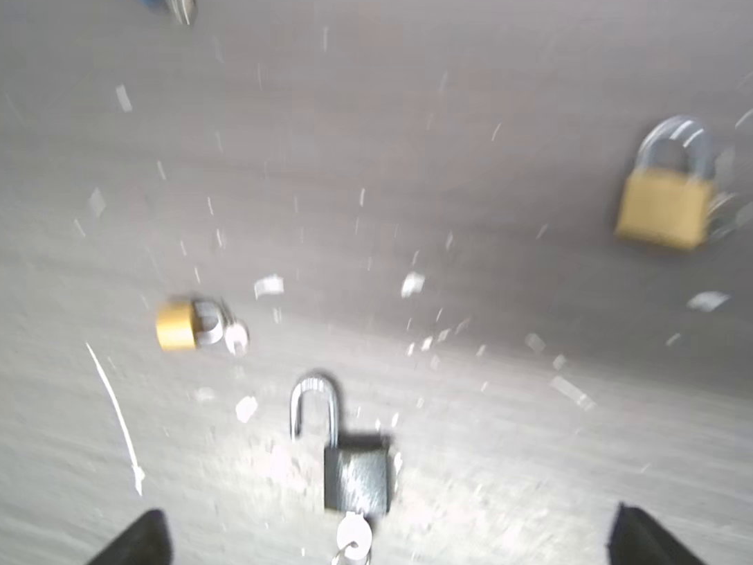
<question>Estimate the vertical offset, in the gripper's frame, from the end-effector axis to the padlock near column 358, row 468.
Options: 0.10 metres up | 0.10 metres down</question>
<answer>0.10 metres down</answer>
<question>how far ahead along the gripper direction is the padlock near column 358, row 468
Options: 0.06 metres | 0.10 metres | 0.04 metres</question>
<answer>0.10 metres</answer>
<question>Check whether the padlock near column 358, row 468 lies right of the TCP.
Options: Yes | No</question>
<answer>No</answer>
